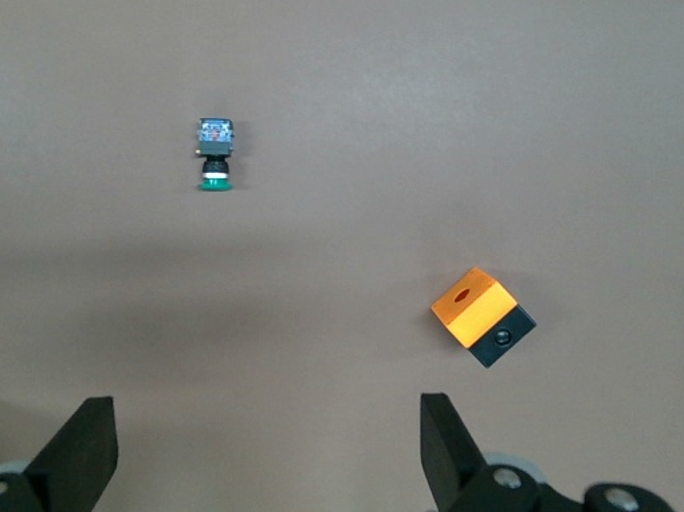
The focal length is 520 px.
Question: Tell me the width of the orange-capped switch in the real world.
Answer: 8.8 centimetres

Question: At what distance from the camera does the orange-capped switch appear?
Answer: 54.1 centimetres

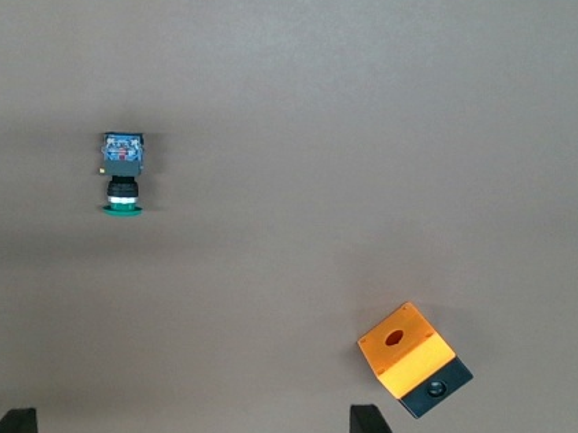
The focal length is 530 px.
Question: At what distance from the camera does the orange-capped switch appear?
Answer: 50.4 centimetres

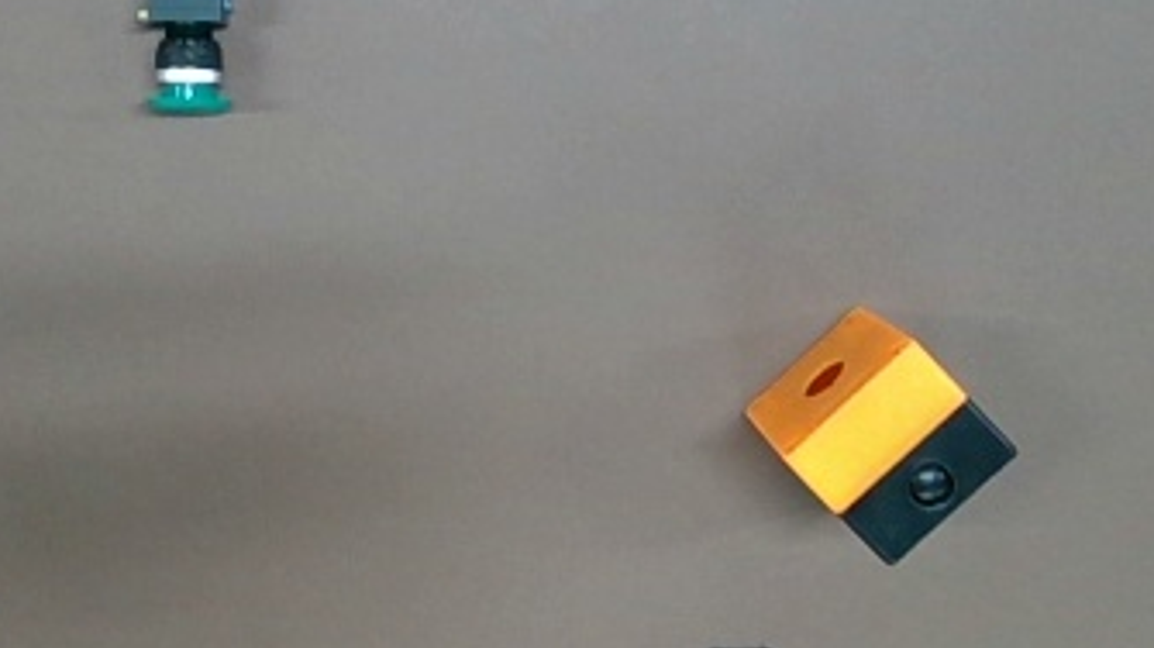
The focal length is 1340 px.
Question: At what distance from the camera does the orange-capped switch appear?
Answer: 53.9 centimetres

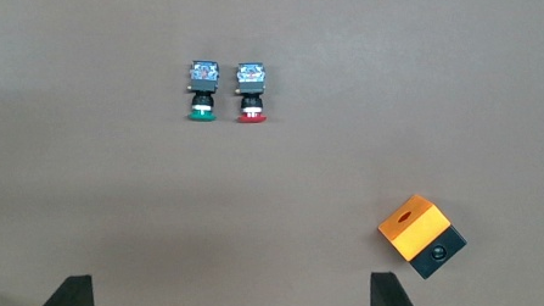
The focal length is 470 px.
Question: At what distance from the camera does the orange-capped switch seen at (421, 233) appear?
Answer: 58.4 centimetres

